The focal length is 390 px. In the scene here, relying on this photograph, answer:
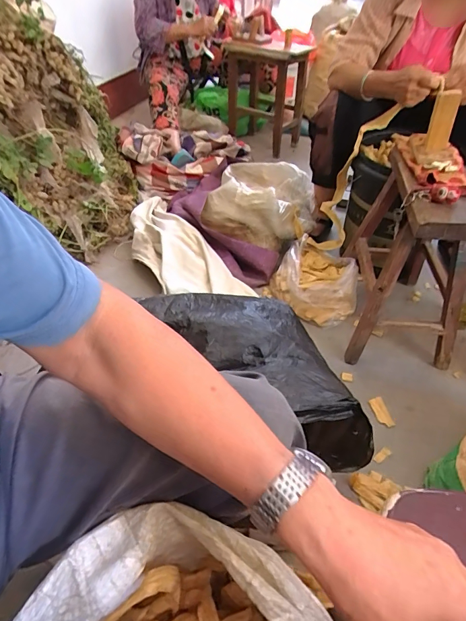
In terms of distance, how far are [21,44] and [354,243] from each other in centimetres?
110.9

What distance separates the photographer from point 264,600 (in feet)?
1.155

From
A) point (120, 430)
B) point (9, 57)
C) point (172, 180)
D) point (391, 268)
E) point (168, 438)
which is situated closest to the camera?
point (168, 438)

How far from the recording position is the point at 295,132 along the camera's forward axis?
2.075 meters

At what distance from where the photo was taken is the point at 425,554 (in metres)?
0.240

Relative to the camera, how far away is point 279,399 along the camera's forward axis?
0.408 m

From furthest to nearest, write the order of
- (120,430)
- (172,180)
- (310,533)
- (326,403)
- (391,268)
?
(172,180)
(391,268)
(326,403)
(120,430)
(310,533)

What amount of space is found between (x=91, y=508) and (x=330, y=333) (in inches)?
32.72

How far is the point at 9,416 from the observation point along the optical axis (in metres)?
0.395

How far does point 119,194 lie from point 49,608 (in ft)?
4.611

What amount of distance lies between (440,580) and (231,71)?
2.372 meters

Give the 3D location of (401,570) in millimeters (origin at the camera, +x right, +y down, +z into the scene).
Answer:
(100, 155, 230)

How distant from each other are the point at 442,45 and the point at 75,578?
1.478 metres

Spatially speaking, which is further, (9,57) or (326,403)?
(9,57)

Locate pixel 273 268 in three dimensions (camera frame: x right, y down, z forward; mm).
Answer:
(131, -135, 1243)

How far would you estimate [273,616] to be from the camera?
13.67 inches

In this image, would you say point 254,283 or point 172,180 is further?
point 172,180

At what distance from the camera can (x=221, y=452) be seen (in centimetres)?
26.0

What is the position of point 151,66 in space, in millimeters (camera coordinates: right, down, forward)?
(-399, -1192, 1891)

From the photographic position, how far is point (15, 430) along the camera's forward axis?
390mm

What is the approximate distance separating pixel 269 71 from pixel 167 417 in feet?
6.989

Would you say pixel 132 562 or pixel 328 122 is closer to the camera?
pixel 132 562

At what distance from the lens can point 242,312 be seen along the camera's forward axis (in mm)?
750
